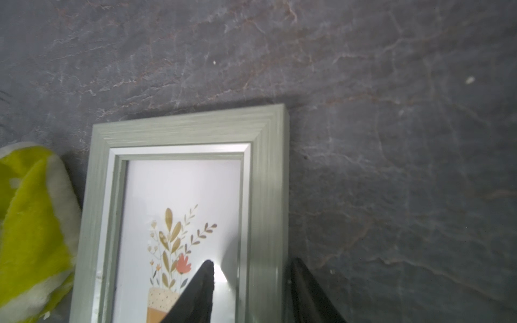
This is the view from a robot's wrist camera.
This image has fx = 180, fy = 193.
The gap from the gripper tips to the lime-yellow cloth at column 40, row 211 is around 0.16 metres.
